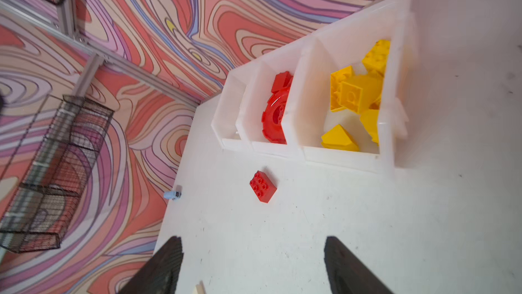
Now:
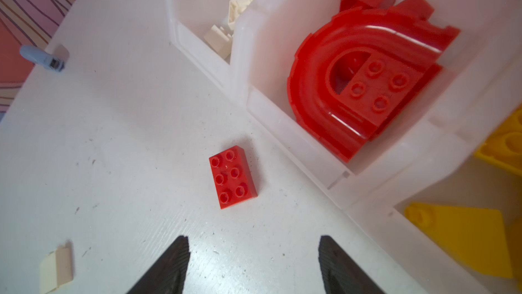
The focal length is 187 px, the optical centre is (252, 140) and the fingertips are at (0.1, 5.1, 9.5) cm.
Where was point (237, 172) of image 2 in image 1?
[261, 180]
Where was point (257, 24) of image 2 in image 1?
[241, 120]
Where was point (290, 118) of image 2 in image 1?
[265, 142]
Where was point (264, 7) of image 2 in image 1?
[241, 114]
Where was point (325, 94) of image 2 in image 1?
[275, 127]
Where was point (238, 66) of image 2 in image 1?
[243, 137]
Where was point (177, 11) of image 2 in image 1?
[220, 135]
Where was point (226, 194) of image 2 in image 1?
[259, 191]
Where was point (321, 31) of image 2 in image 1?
[266, 108]
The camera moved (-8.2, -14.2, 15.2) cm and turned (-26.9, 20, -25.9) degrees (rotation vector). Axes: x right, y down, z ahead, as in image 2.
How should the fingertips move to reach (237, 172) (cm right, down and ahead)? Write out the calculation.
In image 1: (261, 180)
Lens distortion: small
Corrected for the turn = (261, 180) rotated by (26.9, -20, 25.9) degrees = (196, 76)
Shift in y = 76 − 172 = -96 px
Pixels from centre = 76 − 140 = -64 px
Depth = (focal length × move down − pixels from centre × move ahead) / shift = (187 × (-14.2) − (-64) × 15.2) / (-96) = (-2655.4 − (-972.8)) / (-96) = -1682.6 / (-96) = 17.5 cm
Right of the camera ≈ -1.4 cm
Down from the camera ≈ 2.8 cm
Offset = (right, down, depth) − fingertips = (-1.4, 2.8, 17.5) − (0.1, 5.1, 9.5) = (-1.5, -2.3, 8.0) cm
Between the fingers? no
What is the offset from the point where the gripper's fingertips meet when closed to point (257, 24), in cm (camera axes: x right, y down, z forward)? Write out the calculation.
In image 1: (241, 120)
Lens distortion: small
Corrected for the turn = (241, 120) rotated by (26.9, -20, 25.9) degrees = (200, -7)
Shift in x = 200 − 257 = -57 px
Pixels from centre = 200 − 252 = -52 px
Depth = (focal length × move right − pixels from centre × move ahead) / shift = (187 × (-8.2) − (-52) × 15.2) / (-57) = (-1533.4 − (-790.4)) / (-57) = -743 / (-57) = 13.0 cm
Right of the camera ≈ 0.4 cm
Down from the camera ≈ -7.5 cm
Offset = (right, down, depth) − fingertips = (0.4, -7.5, 13.0) − (0.1, 5.1, 9.5) = (0.3, -12.6, 3.5) cm
Between the fingers? no
